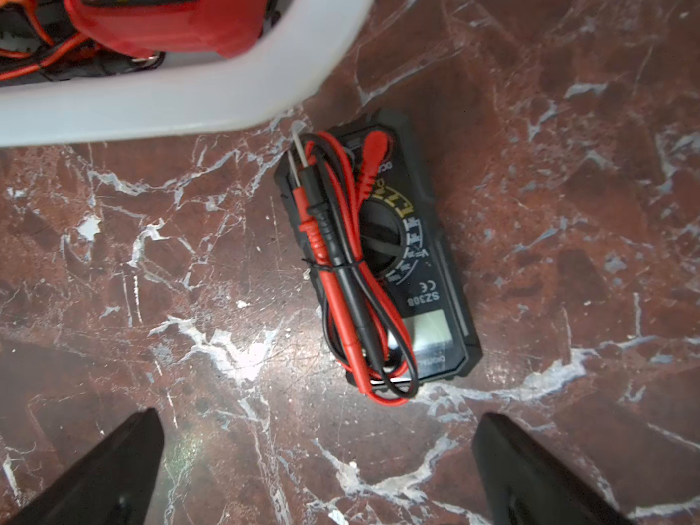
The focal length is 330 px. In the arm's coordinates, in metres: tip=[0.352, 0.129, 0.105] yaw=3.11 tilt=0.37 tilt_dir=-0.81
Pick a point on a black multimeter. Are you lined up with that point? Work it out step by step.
Black multimeter: at (407, 255)
Going straight down, the gripper lands at: (350, 335)
Offset right in the picture ≈ 0.022 m
Offset up in the picture ≈ 0.032 m
Picture right, in the arm's axes = (cos(yaw), sin(yaw)) = (cos(3.11), sin(3.11)) = (-1.000, 0.032)
Picture up, in the arm's axes = (-sin(yaw), cos(yaw)) = (-0.032, -1.000)
Move = offset right × picture right + offset up × picture up = 0.022 × (-1.000, 0.032) + 0.032 × (-0.032, -1.000) = (-0.023, -0.031) m
New position = tip + move = (0.352, 0.129) + (-0.023, -0.031) = (0.329, 0.098) m
Distance to move = √((-0.023)² + (-0.031)²) = 0.039 m
Lined up (within 0.02 m)? 0.039 ≥ 0.02, so no
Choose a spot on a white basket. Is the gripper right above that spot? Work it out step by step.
White basket: at (209, 96)
Going straight down, the gripper lands at: (350, 335)
Offset right in the picture ≈ -0.022 m
Offset up in the picture ≈ 0.082 m
Picture right, in the arm's axes = (cos(yaw), sin(yaw)) = (cos(3.11), sin(3.11)) = (-1.000, 0.032)
Picture up, in the arm's axes = (-sin(yaw), cos(yaw)) = (-0.032, -1.000)
Move = offset right × picture right + offset up × picture up = -0.022 × (-1.000, 0.032) + 0.082 × (-0.032, -1.000) = (0.019, -0.083) m
New position = tip + move = (0.352, 0.129) + (0.019, -0.083) = (0.371, 0.046) m
Distance to move = √(0.019² + (-0.083)²) = 0.085 m
Lined up (within 0.02 m)? 0.085 ≥ 0.02, so no
